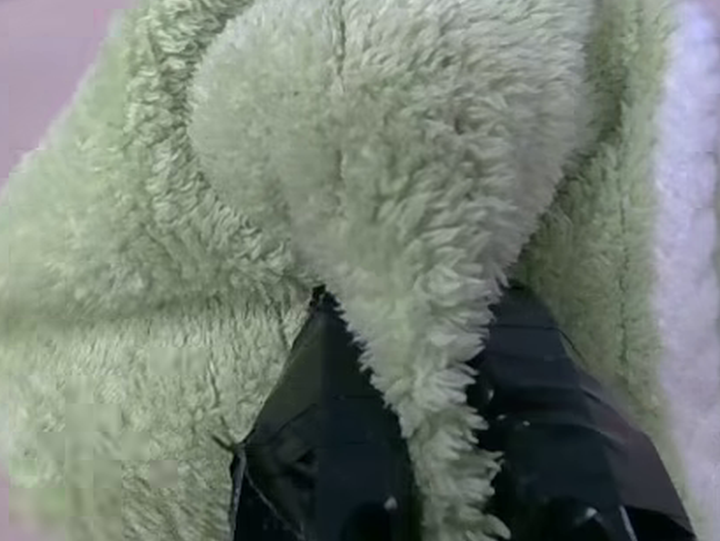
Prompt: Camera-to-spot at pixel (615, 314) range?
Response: 3.3in

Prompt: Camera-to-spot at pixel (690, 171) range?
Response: 3.2in

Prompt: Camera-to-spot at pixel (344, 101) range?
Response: 2.6in

